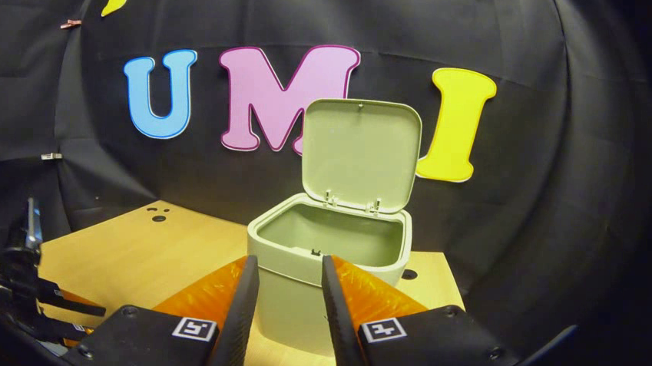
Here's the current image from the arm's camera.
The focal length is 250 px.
**Question:** Please tell me the depth of the open bin near column 268, row 246 as seen from the camera.
**Answer:** 26.8 cm from the camera.

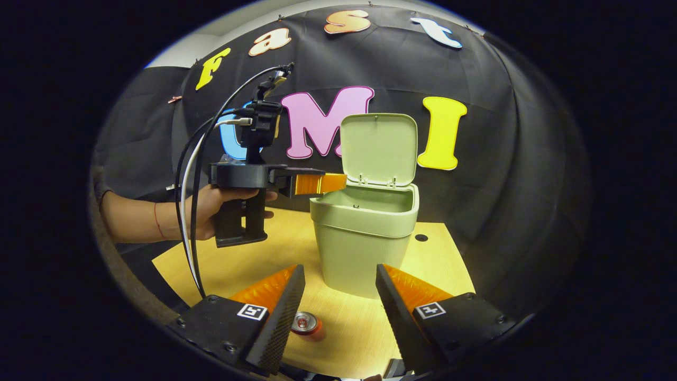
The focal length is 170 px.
**Question:** Please tell me the depth of the pale green plastic desktop bin near column 365, row 240 as seen from the camera.
**Answer:** 28.2 cm from the camera.

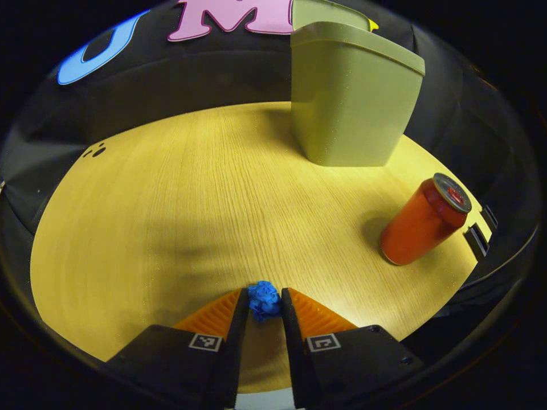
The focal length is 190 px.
**Question:** Please tell me the depth of the pale green bin near column 351, row 97 as seen from the camera.
**Answer:** 18.5 cm from the camera.

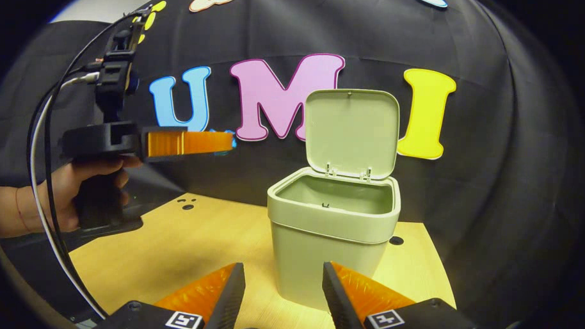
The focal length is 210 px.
**Question:** Please tell me the depth of the bin near column 333, row 230 as seen from the camera.
**Answer:** 25.7 cm from the camera.

